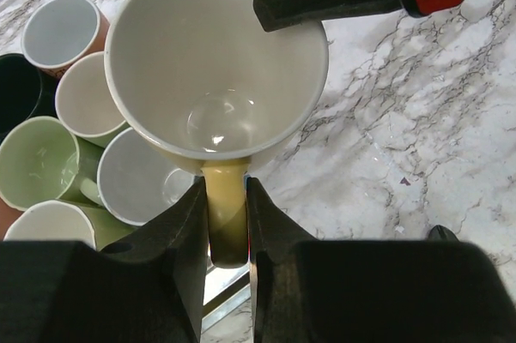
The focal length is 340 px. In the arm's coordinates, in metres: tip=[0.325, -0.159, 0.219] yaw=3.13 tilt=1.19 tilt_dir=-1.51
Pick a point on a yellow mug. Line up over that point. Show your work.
Yellow mug: pixel (217, 90)
Going straight down, the gripper lands at: (228, 184)
Gap right in the image ≈ -0.011 m
Gap up in the image ≈ 0.056 m
Image right, in the arm's axes = (cos(yaw), sin(yaw)) = (cos(3.13), sin(3.13)) = (-1.000, 0.012)
Image up, in the arm's axes = (-sin(yaw), cos(yaw)) = (-0.012, -1.000)
Move = gap right * image right + gap up * image up = -0.011 * (-1.000, 0.012) + 0.056 * (-0.012, -1.000) = (0.010, -0.056) m
New position = tip + move = (0.325, -0.159) + (0.010, -0.056) = (0.335, -0.215) m
Length of the move = sqrt(0.010^2 + (-0.056)^2) = 0.057 m
Lined up already (within 0.02 m)? 0.057 >= 0.02, so no
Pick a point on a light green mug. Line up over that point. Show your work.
Light green mug: pixel (44, 163)
Going straight down, the gripper lands at: (228, 184)
Gap right in the image ≈ -0.234 m
Gap up in the image ≈ 0.057 m
Image right, in the arm's axes = (cos(yaw), sin(yaw)) = (cos(3.13), sin(3.13)) = (-1.000, 0.012)
Image up, in the arm's axes = (-sin(yaw), cos(yaw)) = (-0.012, -1.000)
Move = gap right * image right + gap up * image up = -0.234 * (-1.000, 0.012) + 0.057 * (-0.012, -1.000) = (0.233, -0.060) m
New position = tip + move = (0.325, -0.159) + (0.233, -0.060) = (0.558, -0.219) m
Length of the move = sqrt(0.233^2 + (-0.060)^2) = 0.241 m
Lined up already (within 0.02 m)? 0.241 >= 0.02, so no
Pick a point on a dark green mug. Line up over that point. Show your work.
Dark green mug: pixel (9, 91)
Going straight down, the gripper lands at: (228, 184)
Gap right in the image ≈ -0.277 m
Gap up in the image ≈ 0.136 m
Image right, in the arm's axes = (cos(yaw), sin(yaw)) = (cos(3.13), sin(3.13)) = (-1.000, 0.012)
Image up, in the arm's axes = (-sin(yaw), cos(yaw)) = (-0.012, -1.000)
Move = gap right * image right + gap up * image up = -0.277 * (-1.000, 0.012) + 0.136 * (-0.012, -1.000) = (0.275, -0.139) m
New position = tip + move = (0.325, -0.159) + (0.275, -0.139) = (0.600, -0.298) m
Length of the move = sqrt(0.275^2 + (-0.139)^2) = 0.308 m
Lined up already (within 0.02 m)? 0.308 >= 0.02, so no
